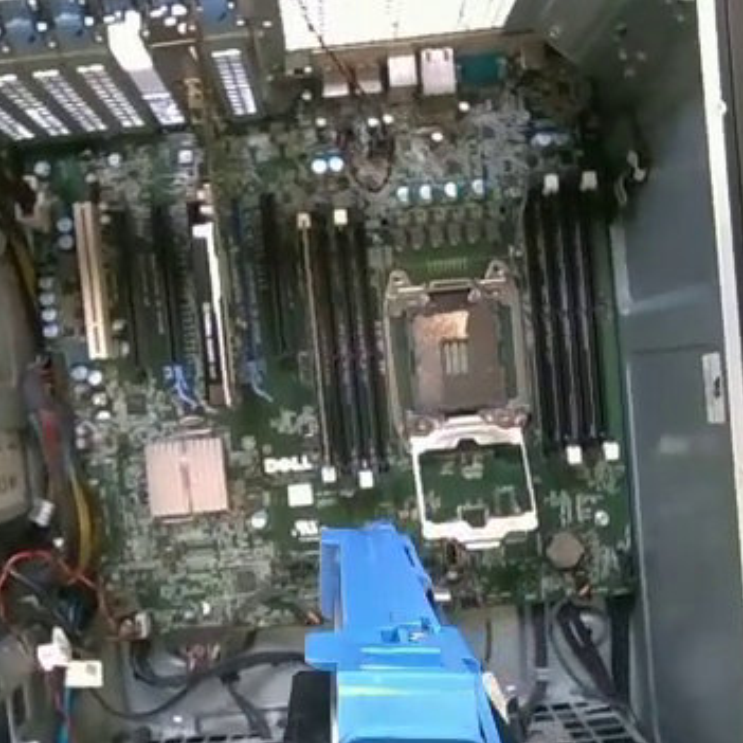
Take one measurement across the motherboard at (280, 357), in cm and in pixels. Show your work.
True size ≈ 31.3 cm
Edges: (67, 383), (613, 317)
Size in the image = √((613 - 67)² + (383 - 317)²) = 550 px
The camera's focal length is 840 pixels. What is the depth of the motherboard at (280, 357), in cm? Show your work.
Distance = focal length × true size / size in the image = 840 × 31.3 / 550 = 47.8 cm
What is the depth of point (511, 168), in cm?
47.0
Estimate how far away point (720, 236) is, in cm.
33.9
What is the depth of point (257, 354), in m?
0.481
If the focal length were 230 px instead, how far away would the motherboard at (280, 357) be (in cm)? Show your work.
Distance = focal length × true size / size in the image = 230 × 31.3 / 550 = 13.1 cm
